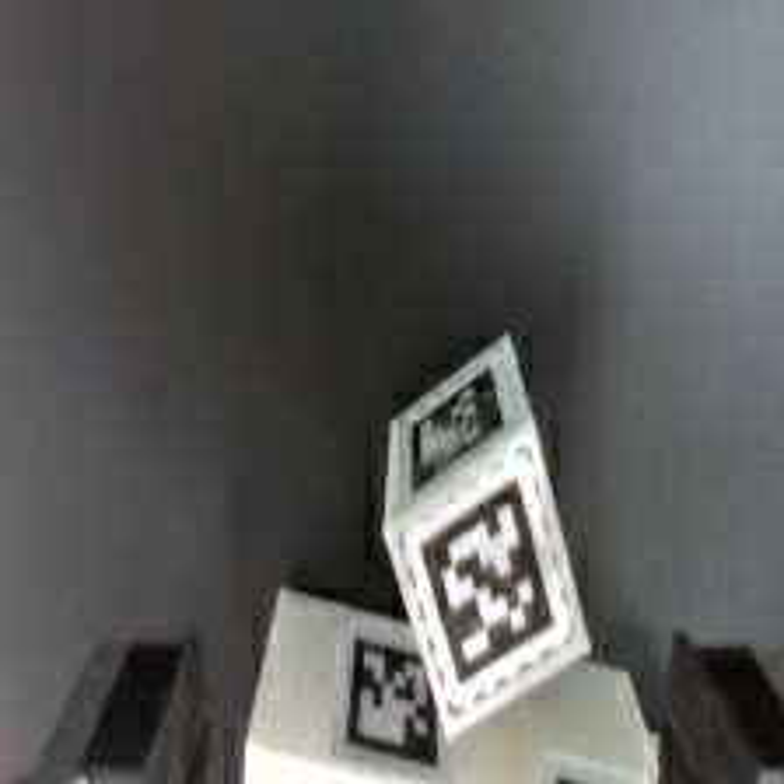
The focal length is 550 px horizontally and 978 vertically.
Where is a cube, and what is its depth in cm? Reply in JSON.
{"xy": [470, 526], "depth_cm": 10.4}
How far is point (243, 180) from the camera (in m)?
0.122
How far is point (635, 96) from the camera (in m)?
0.117
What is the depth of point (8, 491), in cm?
13.8
